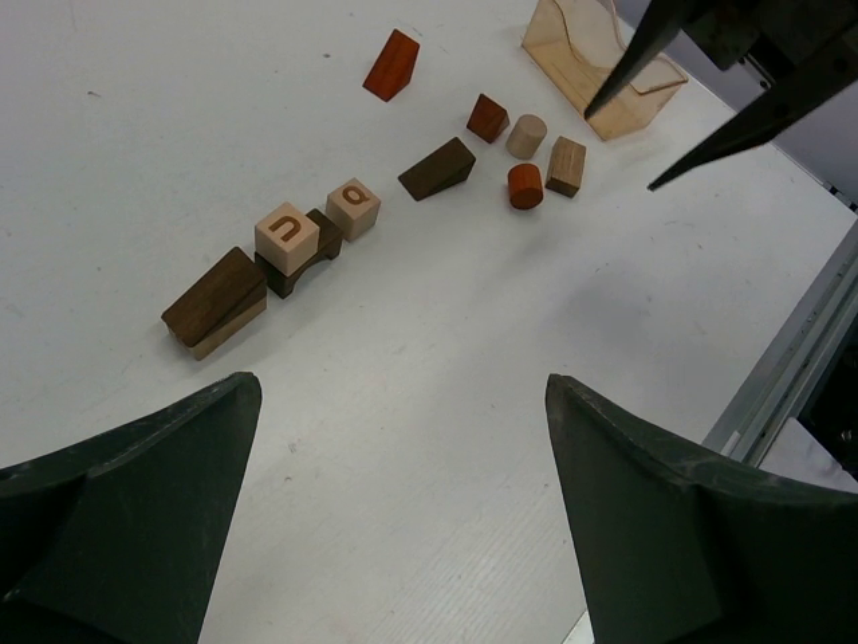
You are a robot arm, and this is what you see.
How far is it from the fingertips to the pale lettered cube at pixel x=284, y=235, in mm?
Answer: About 216 mm.
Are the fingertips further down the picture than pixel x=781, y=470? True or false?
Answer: False.
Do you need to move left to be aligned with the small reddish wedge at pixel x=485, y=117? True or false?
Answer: False
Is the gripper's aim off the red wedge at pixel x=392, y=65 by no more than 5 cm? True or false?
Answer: False
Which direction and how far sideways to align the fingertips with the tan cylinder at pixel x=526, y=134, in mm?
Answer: Should be 102 mm to the right.
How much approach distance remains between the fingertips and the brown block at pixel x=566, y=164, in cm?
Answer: That'd be 35.2 cm.
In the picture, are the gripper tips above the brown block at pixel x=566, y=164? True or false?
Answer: False.
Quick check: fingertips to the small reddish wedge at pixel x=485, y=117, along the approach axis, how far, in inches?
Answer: Roughly 14.9 in.
